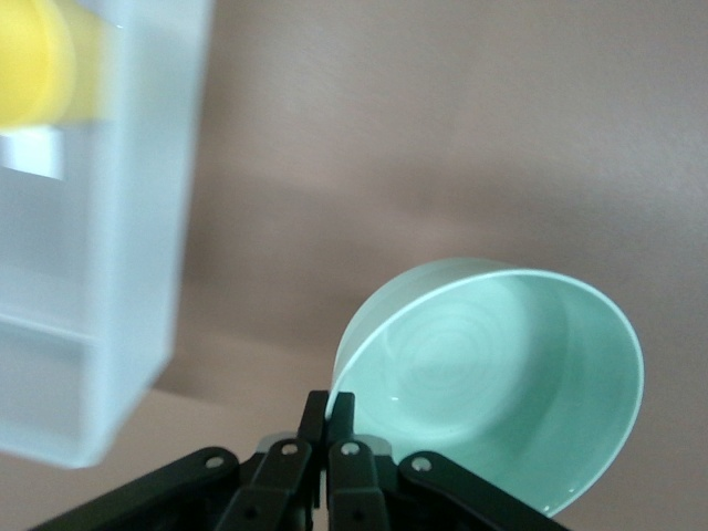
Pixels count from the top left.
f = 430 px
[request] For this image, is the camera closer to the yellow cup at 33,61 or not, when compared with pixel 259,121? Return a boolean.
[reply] True
